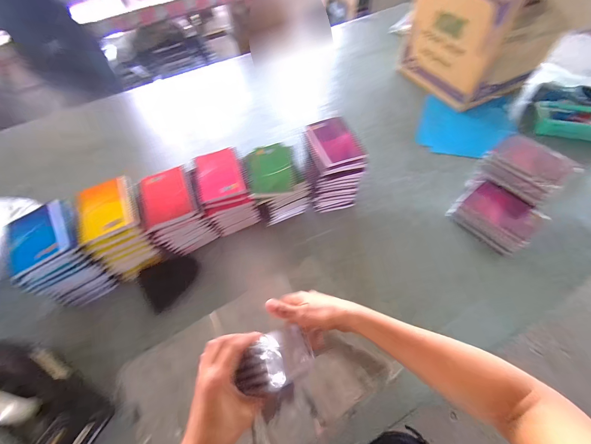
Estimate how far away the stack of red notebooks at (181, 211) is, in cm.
53.7
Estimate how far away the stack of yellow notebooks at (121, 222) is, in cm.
52.0
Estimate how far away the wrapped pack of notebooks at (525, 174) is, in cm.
52.1
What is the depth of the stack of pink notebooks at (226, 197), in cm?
56.1
